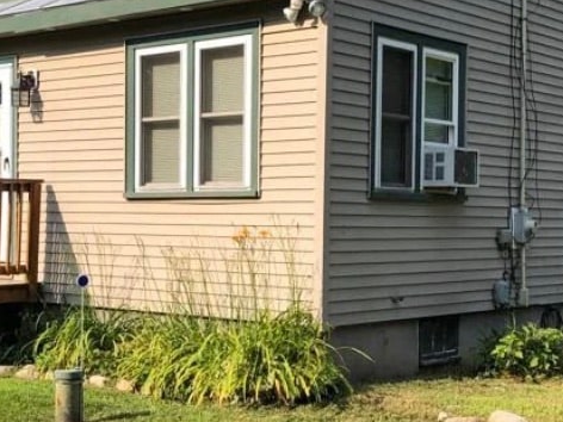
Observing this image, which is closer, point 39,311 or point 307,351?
point 307,351

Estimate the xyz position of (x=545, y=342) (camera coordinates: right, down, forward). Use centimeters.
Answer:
(238, 119, 948)

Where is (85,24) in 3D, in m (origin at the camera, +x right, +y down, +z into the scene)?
(-1.79, -1.70, 9.30)

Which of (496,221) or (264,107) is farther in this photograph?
(496,221)

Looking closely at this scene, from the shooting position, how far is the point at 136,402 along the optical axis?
759 cm

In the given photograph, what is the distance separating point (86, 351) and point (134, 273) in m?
0.85

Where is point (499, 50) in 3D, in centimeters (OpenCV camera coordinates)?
(213, -157, 1032)

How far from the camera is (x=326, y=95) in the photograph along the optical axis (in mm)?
7991

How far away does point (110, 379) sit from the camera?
835 centimetres

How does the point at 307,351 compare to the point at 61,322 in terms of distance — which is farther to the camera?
the point at 61,322

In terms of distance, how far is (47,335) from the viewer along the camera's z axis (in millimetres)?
9210

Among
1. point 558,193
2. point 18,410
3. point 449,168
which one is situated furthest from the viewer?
point 558,193

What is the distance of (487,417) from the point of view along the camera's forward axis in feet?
24.0

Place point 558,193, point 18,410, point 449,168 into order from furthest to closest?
point 558,193 → point 449,168 → point 18,410

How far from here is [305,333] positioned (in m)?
7.88

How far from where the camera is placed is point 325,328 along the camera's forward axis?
8038mm

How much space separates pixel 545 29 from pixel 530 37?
37cm

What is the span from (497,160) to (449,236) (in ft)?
3.79

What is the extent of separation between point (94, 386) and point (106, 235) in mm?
1685

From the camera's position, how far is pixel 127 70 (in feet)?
30.2

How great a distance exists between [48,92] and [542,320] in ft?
18.5

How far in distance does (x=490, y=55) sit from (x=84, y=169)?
13.4 feet

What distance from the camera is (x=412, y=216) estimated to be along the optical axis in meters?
9.02
